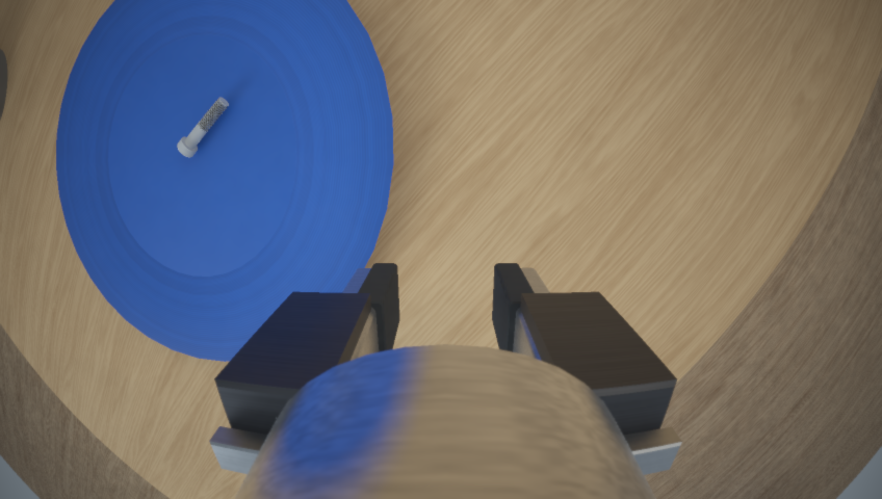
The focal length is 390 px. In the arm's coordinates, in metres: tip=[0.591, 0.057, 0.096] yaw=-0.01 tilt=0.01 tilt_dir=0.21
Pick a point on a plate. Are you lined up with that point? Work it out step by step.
Plate: at (247, 178)
Where the gripper would land: (444, 247)
Offset right in the image ≈ -0.111 m
Offset up in the image ≈ 0.042 m
Image right, in the arm's axes = (cos(yaw), sin(yaw)) = (cos(-0.01), sin(-0.01)) = (1.000, -0.010)
Image up, in the arm's axes = (-sin(yaw), cos(yaw)) = (0.010, 1.000)
Move = offset right × image right + offset up × image up = -0.111 × (1.000, -0.010) + 0.042 × (0.010, 1.000) = (-0.111, 0.043) m
Target = tip + move = (0.591, 0.057) + (-0.111, 0.043) = (0.480, 0.100) m
Length of the move = √((-0.111)² + 0.043²) = 0.119 m
Lined up (within 0.02 m)? 0.119 ≥ 0.02, so no
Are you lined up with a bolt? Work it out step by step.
Bolt: at (202, 128)
Where the gripper would land: (444, 247)
Offset right in the image ≈ -0.135 m
Offset up in the image ≈ 0.073 m
Image right, in the arm's axes = (cos(yaw), sin(yaw)) = (cos(-0.01), sin(-0.01)) = (1.000, -0.010)
Image up, in the arm's axes = (-sin(yaw), cos(yaw)) = (0.010, 1.000)
Move = offset right × image right + offset up × image up = -0.135 × (1.000, -0.010) + 0.073 × (0.010, 1.000) = (-0.134, 0.074) m
Target = tip + move = (0.591, 0.057) + (-0.134, 0.074) = (0.457, 0.131) m
Length of the move = √((-0.134)² + 0.074²) = 0.153 m
Lined up (within 0.02 m)? 0.153 ≥ 0.02, so no
